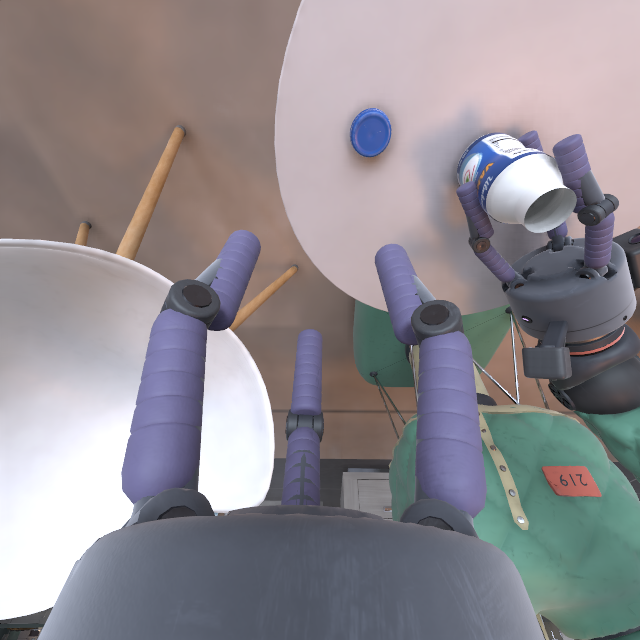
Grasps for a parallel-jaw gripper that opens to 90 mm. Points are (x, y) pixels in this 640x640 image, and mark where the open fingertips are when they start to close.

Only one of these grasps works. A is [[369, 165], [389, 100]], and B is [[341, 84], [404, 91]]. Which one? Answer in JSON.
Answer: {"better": "A", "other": "misses"}

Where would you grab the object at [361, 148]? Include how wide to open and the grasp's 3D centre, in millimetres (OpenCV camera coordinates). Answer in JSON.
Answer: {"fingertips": [[342, 154], [400, 108]], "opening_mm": 54, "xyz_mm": [41, -154, 234]}

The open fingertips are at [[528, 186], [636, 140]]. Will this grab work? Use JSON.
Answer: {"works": false, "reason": "off_balance"}

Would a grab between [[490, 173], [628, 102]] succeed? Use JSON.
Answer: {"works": false, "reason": "slips"}

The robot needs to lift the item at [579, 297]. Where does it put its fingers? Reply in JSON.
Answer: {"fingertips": [[502, 240], [619, 190]]}

